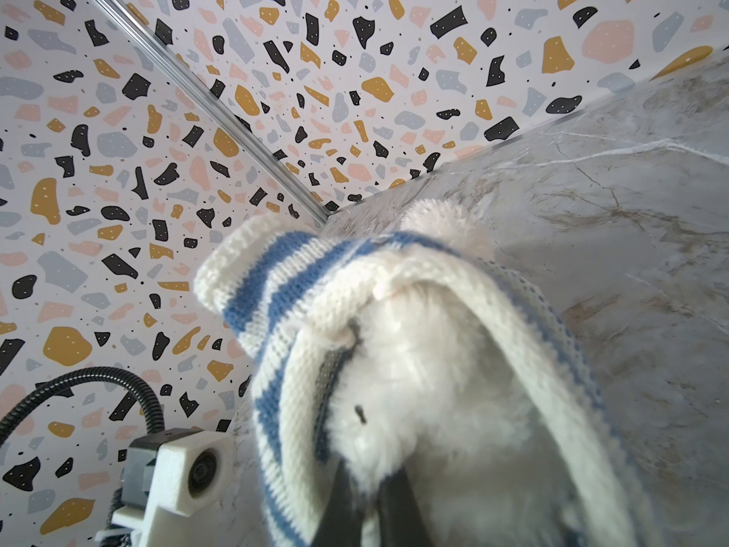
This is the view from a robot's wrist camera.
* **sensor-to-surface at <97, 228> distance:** 23.2 inches.
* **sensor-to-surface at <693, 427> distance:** 8.6 inches.
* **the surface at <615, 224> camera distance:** 13.1 inches.
